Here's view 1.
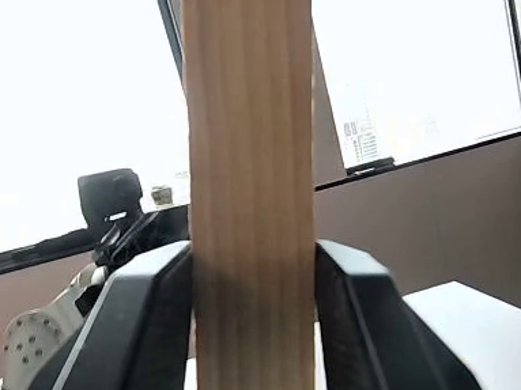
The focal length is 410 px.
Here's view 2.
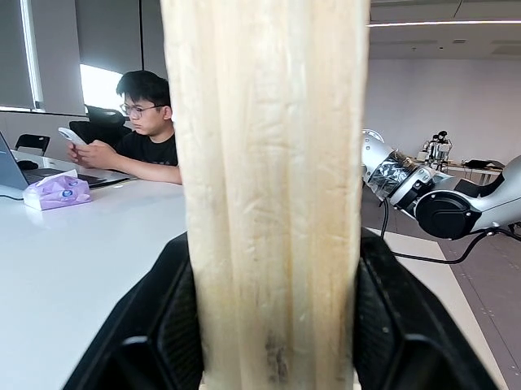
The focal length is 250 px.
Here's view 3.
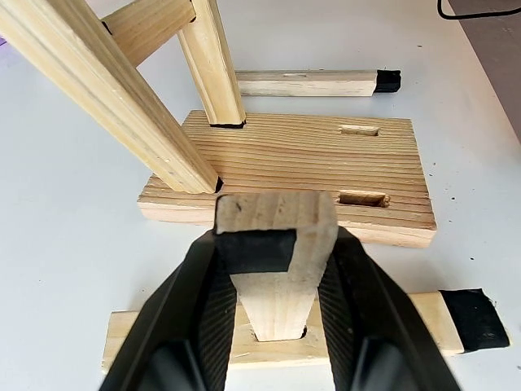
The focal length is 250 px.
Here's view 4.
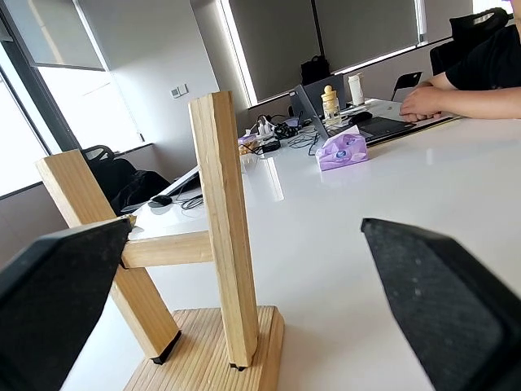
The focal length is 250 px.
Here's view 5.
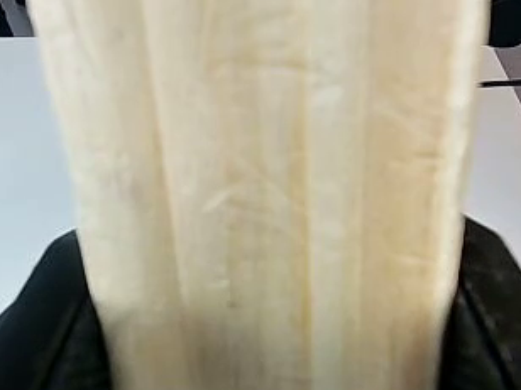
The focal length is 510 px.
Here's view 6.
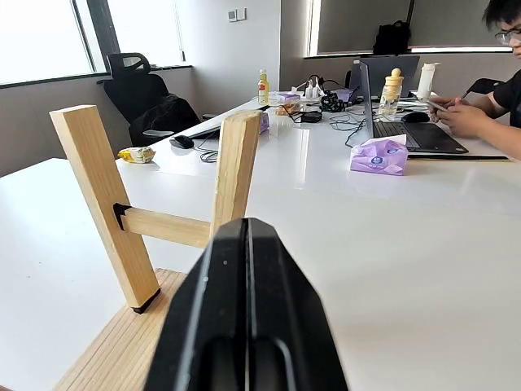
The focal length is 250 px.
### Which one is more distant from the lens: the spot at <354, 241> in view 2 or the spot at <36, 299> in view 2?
the spot at <36, 299> in view 2

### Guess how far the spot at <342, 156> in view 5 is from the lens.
2.3 inches

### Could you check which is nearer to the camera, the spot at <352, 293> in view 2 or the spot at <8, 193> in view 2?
the spot at <352, 293> in view 2

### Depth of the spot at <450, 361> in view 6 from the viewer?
9.3 inches

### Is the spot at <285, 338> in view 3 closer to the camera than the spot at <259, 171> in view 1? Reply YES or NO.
NO

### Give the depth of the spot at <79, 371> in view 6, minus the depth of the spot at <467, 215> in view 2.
-2.9 inches

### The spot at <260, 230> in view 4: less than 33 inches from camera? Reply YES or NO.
YES

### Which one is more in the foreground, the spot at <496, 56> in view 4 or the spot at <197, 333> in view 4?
the spot at <197, 333> in view 4

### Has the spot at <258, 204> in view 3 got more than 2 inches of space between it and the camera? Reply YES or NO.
YES

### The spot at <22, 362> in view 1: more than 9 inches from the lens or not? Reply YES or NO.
YES

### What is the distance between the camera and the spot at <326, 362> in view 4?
8.2 inches

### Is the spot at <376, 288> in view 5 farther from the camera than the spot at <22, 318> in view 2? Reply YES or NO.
NO

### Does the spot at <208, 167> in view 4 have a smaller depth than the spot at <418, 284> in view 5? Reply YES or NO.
NO

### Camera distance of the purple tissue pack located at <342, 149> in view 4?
25.1 inches

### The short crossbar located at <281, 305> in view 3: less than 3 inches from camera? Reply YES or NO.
NO

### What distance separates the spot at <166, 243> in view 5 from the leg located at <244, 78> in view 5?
0.9 inches

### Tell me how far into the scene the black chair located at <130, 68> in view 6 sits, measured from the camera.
62.1 inches

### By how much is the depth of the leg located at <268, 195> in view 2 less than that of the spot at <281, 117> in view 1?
1.5 inches

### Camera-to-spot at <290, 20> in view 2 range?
2.1 inches

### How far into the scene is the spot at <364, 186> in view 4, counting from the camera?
19.7 inches

